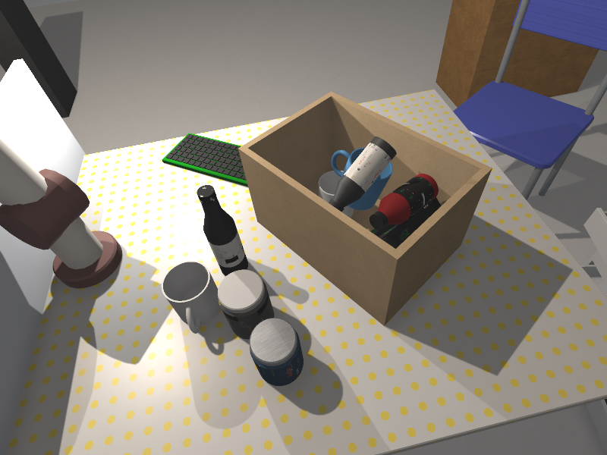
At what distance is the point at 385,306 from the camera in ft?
2.165

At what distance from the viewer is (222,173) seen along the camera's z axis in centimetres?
99.7

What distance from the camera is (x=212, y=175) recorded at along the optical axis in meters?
1.009

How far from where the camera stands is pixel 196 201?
0.961m

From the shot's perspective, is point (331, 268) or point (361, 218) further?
point (361, 218)

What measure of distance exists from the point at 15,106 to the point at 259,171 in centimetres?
59.2

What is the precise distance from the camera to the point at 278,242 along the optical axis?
0.857 m

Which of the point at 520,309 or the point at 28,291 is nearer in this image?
the point at 520,309

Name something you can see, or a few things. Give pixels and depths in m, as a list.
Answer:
- bottle (221, 233): 0.696 m
- jar (244, 301): 0.632 m
- mug (188, 287): 0.778 m

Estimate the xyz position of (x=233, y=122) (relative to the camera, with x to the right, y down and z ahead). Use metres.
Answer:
(-0.454, -0.680, 2.448)

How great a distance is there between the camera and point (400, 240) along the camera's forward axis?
2.205ft

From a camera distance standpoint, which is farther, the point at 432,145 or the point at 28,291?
the point at 28,291

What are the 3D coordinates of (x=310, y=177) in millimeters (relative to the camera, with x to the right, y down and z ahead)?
(18, -123, 936)

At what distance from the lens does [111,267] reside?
824 millimetres

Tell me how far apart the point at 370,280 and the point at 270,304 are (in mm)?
188

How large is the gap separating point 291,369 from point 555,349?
18.15 inches

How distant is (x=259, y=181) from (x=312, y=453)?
48.3 centimetres

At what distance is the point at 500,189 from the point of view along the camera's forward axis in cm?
90.8
